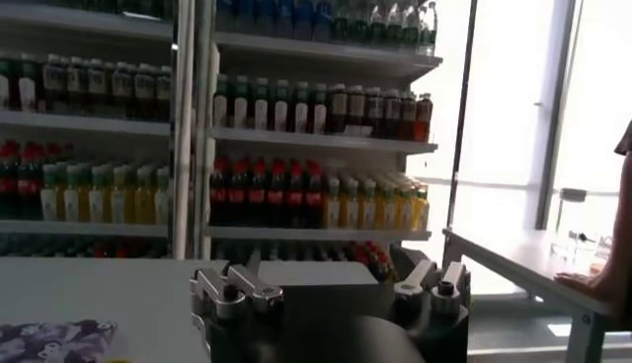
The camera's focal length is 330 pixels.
1. Tell me the distance from the viewpoint to the point at column 596, row 156.
A) 6.8 ft
B) 3.8 ft
A) 6.8 ft
2. Distance, the point at column 549, row 145 to the point at column 515, row 161?
A) 1.5 ft
B) 0.5 ft
C) 0.7 ft
D) 1.0 ft
C) 0.7 ft
3. Where along the depth axis is the point at column 561, row 339, counting from the camera?
A) 6.5 ft
B) 4.7 ft
A) 6.5 ft
4. camera to the point at column 596, row 73 longer than camera to the point at column 148, row 138?
A) No
B) Yes
B) Yes
